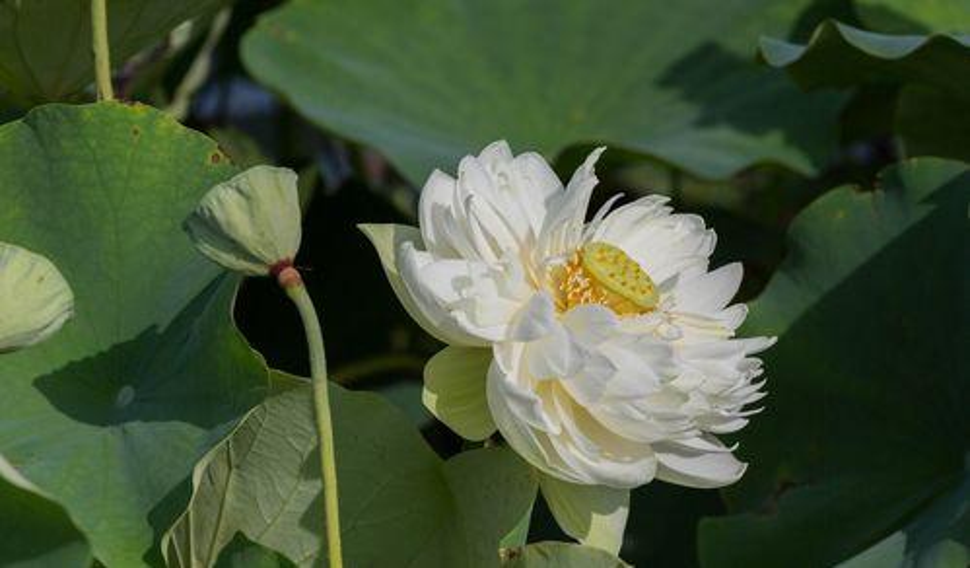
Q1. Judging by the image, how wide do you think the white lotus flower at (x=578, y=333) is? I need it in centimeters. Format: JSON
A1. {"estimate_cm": 15.9}

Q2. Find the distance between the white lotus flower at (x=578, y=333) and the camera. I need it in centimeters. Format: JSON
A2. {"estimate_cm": 90.9}

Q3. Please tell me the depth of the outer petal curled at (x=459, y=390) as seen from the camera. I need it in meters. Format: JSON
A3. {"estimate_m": 0.948}

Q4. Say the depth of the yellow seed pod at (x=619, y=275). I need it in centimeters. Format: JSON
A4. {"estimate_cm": 94.4}

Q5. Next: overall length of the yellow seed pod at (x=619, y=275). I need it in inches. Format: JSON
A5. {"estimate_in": 1.4}

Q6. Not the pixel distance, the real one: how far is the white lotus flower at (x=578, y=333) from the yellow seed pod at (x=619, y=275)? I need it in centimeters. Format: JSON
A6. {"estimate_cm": 4.4}

